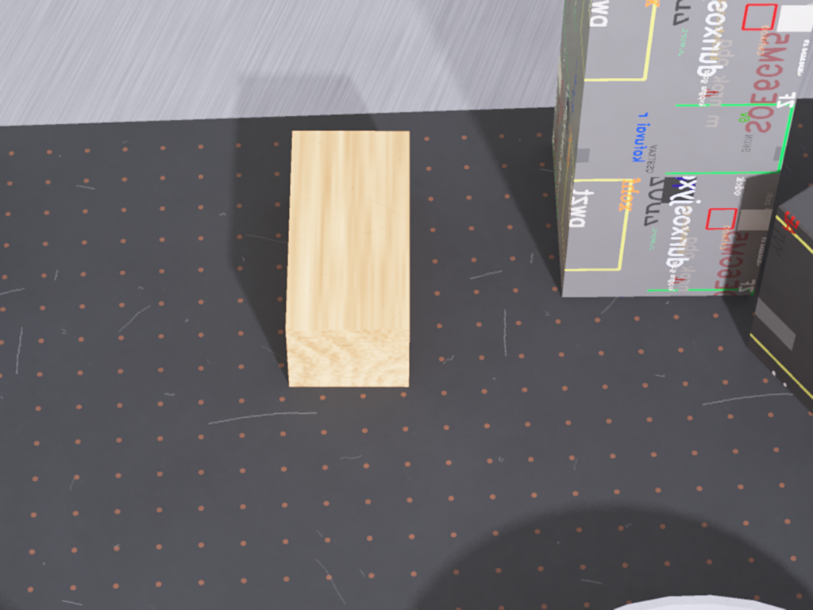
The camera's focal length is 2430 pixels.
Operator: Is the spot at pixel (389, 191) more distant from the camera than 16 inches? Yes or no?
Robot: Yes.
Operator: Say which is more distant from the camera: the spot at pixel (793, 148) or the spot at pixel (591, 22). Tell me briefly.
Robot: The spot at pixel (793, 148) lies farther out.
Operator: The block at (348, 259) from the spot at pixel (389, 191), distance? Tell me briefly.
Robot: It comes to 1.3 inches.
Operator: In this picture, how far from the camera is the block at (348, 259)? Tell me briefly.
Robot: The depth is 33.7 inches.
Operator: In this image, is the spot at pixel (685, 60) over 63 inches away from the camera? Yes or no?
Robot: No.
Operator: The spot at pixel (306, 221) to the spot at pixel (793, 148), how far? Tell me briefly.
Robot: About 7.8 inches.
